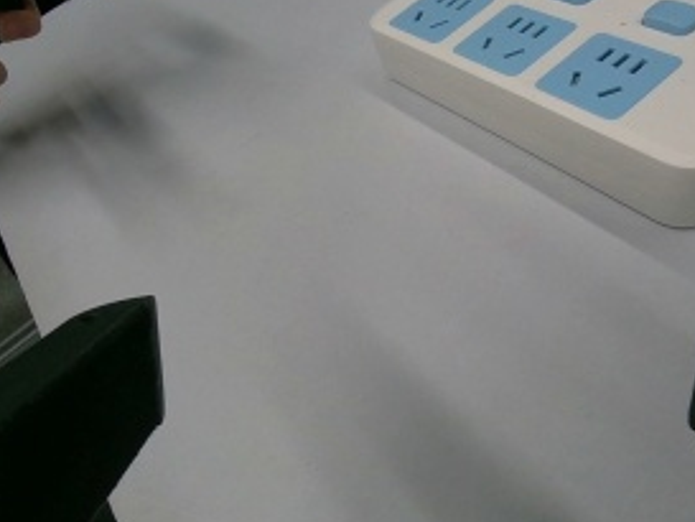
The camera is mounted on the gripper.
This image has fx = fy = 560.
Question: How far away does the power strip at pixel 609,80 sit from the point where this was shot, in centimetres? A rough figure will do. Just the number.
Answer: 18

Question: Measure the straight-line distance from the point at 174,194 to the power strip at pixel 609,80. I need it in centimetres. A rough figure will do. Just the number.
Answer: 20

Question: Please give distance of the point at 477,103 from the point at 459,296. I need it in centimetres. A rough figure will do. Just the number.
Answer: 8

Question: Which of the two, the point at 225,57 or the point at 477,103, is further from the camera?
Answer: point at 225,57

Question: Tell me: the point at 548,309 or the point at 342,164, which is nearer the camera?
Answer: point at 548,309

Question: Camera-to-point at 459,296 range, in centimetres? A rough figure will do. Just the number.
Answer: 19

